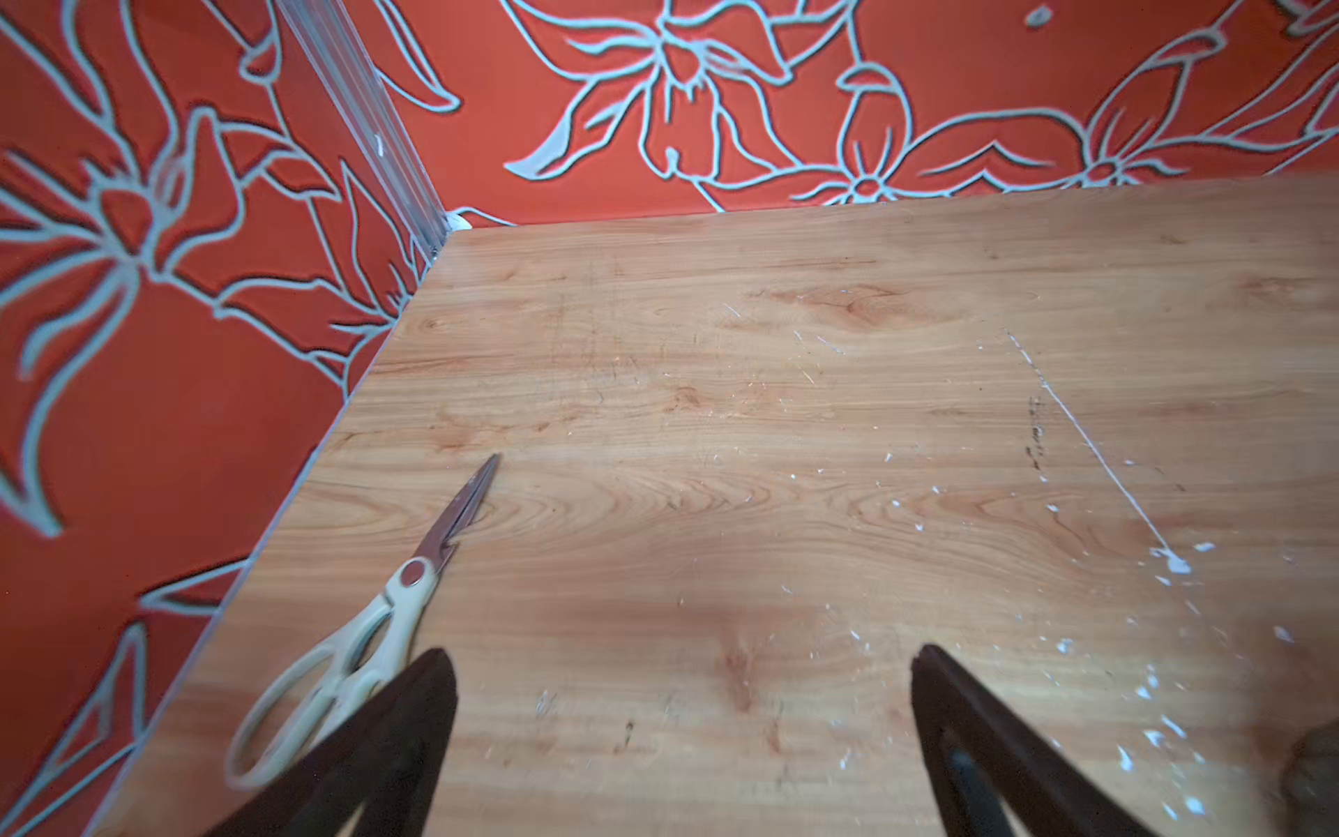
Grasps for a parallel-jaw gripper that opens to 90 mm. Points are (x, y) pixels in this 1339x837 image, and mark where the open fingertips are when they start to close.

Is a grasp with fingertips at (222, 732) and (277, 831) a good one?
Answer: No

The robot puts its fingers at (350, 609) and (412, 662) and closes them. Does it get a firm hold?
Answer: Yes

